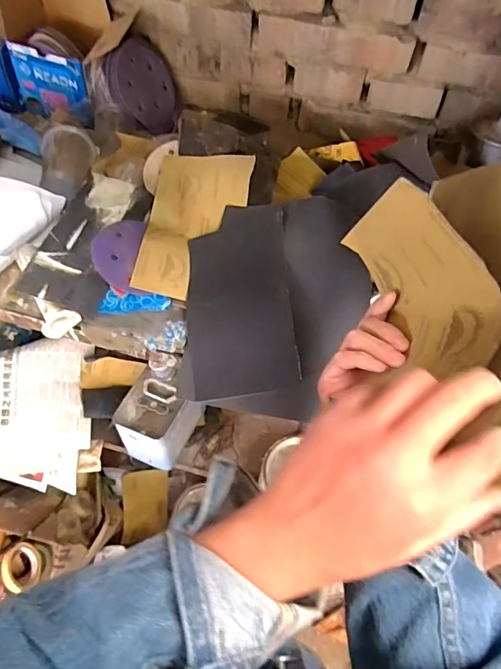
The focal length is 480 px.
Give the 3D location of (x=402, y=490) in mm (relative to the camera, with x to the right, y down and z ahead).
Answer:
(71, 73, 224)

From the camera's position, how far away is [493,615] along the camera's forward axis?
1.200 feet

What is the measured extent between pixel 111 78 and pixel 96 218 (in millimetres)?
267

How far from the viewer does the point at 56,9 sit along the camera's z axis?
806 mm

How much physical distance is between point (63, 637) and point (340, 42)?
0.81 m

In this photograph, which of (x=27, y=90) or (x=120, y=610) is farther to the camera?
(x=27, y=90)

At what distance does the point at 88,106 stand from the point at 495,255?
2.329 feet

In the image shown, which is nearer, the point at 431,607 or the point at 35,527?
the point at 431,607

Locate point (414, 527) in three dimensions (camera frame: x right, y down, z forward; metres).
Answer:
(0.077, 0.090, 0.224)

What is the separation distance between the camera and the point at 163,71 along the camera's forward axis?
2.690 feet

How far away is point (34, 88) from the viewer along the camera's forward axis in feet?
2.59

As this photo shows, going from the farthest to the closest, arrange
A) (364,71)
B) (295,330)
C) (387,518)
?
(364,71)
(295,330)
(387,518)

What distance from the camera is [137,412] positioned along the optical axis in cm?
91.6

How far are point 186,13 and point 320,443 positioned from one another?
769mm

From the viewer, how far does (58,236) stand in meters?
0.62

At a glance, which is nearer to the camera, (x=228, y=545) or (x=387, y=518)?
(x=387, y=518)

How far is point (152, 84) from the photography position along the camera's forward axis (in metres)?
0.80

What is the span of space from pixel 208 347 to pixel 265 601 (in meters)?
0.38

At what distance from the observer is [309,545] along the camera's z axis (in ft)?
0.81

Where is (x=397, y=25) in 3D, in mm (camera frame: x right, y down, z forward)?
(217, -455, 705)

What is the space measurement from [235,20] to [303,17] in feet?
0.34

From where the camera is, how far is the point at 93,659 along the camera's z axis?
25.0cm

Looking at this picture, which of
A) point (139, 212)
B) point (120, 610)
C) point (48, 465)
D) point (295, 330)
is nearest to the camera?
point (120, 610)
